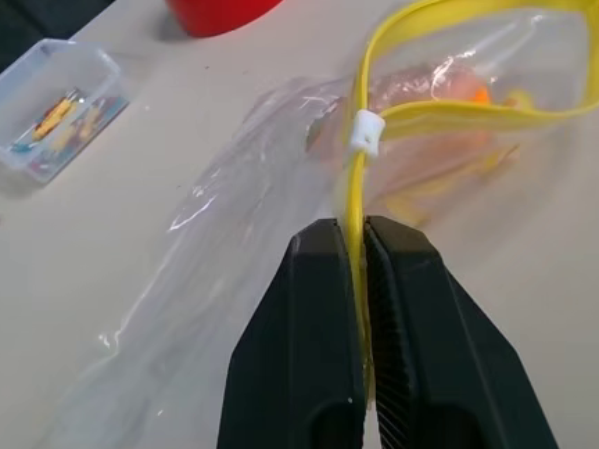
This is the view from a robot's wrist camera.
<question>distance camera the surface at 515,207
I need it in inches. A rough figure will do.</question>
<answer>7 in.</answer>
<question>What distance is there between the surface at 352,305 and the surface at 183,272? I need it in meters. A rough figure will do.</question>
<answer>0.18 m.</answer>
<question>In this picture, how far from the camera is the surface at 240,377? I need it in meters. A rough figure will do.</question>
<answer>0.07 m.</answer>
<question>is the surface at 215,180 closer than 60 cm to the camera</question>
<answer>Yes.</answer>
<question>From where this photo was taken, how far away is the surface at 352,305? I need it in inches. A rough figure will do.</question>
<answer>3 in.</answer>
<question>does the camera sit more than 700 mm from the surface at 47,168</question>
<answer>No.</answer>
